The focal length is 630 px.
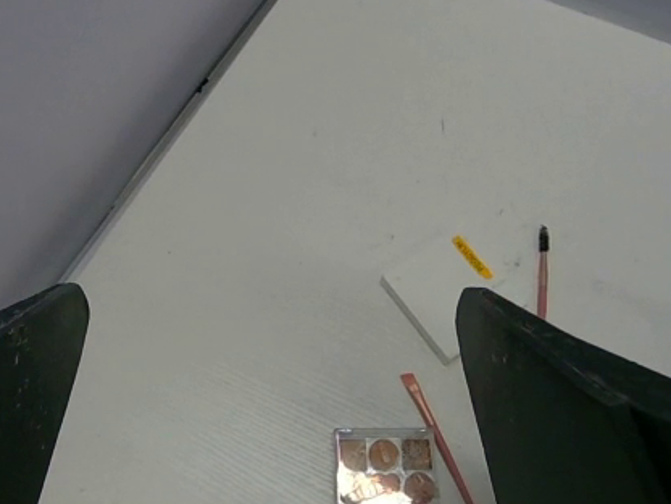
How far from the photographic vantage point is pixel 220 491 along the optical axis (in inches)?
15.65

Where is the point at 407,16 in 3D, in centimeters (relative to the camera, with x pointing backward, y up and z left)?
(-59.3, 22.2, -6.8)

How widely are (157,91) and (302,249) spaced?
0.625 feet

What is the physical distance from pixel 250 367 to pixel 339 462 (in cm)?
8.6

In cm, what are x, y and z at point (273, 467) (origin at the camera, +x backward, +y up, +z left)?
(-40.6, -13.7, 4.0)

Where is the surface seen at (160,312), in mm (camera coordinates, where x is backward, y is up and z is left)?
(-447, -43, 126)

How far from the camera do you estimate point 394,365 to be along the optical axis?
17.38 inches

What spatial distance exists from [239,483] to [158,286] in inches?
5.89

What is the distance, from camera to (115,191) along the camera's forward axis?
1.674 feet

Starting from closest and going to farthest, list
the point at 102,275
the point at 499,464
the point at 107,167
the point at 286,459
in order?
the point at 499,464 → the point at 286,459 → the point at 102,275 → the point at 107,167

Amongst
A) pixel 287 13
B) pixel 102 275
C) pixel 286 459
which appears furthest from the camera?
pixel 287 13

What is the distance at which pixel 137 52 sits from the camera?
1.535ft

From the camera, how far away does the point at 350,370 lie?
0.438m

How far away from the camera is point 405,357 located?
44.4cm

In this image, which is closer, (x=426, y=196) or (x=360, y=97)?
(x=426, y=196)

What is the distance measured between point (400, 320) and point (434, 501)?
121 mm

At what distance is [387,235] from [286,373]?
0.132 m

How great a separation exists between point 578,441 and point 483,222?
417 millimetres

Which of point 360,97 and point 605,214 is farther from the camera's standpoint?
point 360,97

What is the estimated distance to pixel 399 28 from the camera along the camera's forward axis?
23.06 inches

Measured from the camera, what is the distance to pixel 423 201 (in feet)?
1.647

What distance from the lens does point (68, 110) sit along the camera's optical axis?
41.9 cm

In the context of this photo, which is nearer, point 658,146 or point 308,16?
point 658,146
